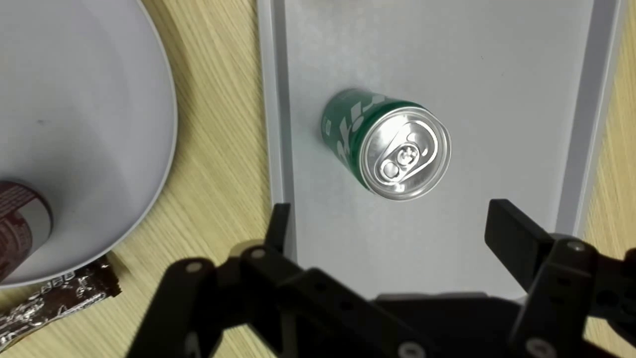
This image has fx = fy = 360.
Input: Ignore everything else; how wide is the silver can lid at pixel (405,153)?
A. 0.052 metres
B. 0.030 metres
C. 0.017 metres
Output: A.
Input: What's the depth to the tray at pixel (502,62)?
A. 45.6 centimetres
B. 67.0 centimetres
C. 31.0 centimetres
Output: C.
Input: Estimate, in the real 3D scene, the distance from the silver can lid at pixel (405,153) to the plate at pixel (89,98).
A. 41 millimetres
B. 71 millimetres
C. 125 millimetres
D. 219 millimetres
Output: D.
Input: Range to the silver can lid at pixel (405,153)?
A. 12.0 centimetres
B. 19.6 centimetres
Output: B.
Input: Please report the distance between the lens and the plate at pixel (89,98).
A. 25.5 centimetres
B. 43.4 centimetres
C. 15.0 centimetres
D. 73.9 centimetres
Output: A.
